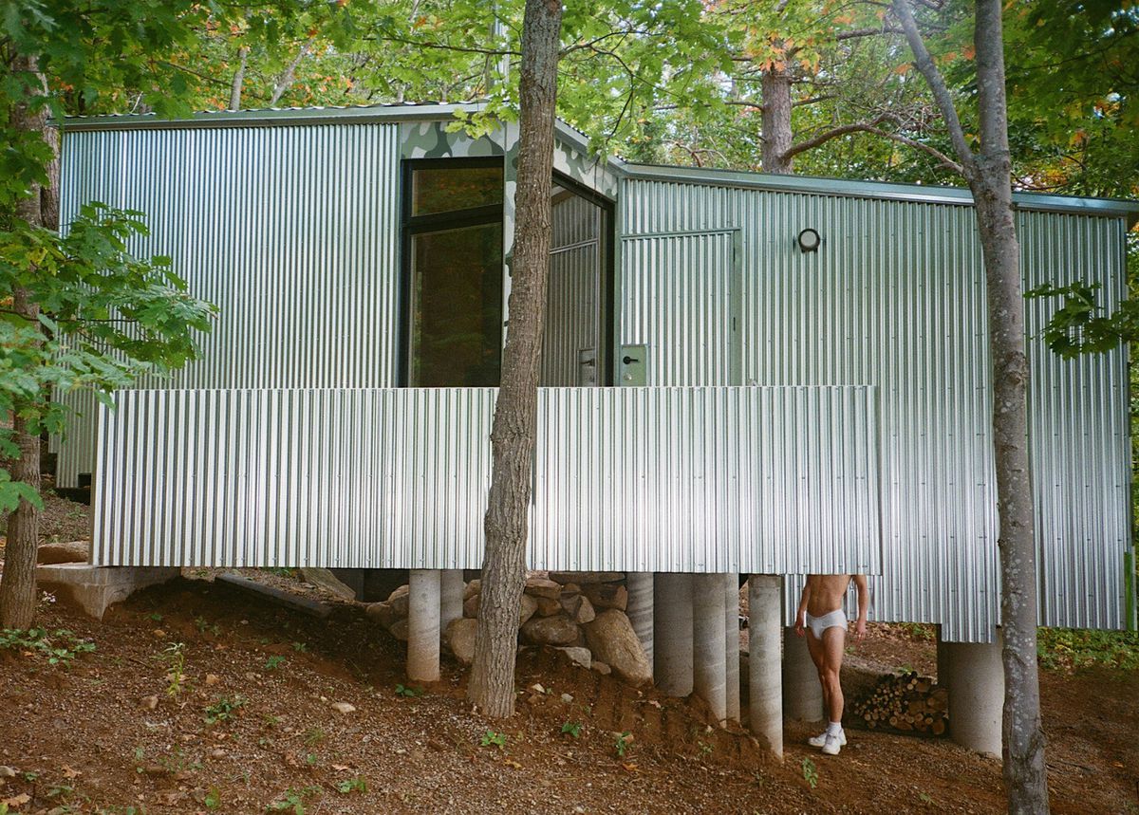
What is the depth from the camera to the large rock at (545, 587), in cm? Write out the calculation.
Edges: (524, 586), (561, 589)
True span across the view ~ 31.5 cm
Span in the image = sqrt((561 - 524)**2 + (589 - 586)**2) = 37 px
Focal length ~ 890 px
Depth = focal length * true span / span in the image = 890 * 31.5 / 37 = 757.7 cm
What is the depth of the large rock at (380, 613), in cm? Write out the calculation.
Edges: (368, 603), (388, 628)
True span across the view ~ 25.5 cm
Span in the image = sqrt((388 - 368)**2 + (628 - 603)**2) = 32 px
Depth = focal length * true span / span in the image = 890 * 25.5 / 32 = 709.2 cm
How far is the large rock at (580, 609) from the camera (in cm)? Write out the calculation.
Edges: (563, 609), (594, 609)
True span across the view ~ 26.4 cm
Span in the image = 594 - 563 = 31 px
Depth = focal length * true span / span in the image = 890 * 26.4 / 31 = 757.9 cm
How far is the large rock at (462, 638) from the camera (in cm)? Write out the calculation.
Edges: (464, 617), (465, 665)
True span across the view ~ 36.8 cm
Span in the image = sqrt((465 - 464)**2 + (665 - 617)**2) = 48 px
Depth = focal length * true span / span in the image = 890 * 36.8 / 48 = 682.3 cm
